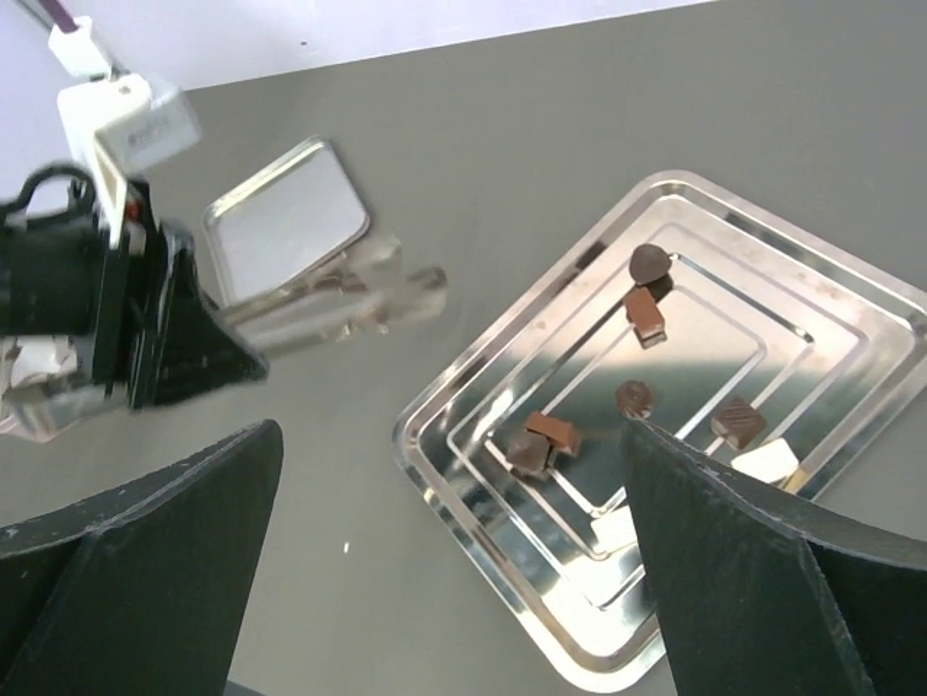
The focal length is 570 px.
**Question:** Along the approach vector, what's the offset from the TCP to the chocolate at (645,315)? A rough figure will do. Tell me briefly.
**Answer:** Roughly 0.22 m ahead of the tips.

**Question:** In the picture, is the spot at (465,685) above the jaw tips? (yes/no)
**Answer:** No.

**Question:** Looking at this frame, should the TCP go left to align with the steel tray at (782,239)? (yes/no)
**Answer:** no

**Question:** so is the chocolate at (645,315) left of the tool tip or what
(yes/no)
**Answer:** no

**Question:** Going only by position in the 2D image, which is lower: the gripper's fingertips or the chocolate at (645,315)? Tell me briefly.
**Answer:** In the 2D image, the gripper's fingertips appear lower than the chocolate at (645,315).

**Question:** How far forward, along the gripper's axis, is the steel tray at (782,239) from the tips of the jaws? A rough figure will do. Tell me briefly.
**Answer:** Around 0.26 m forward.

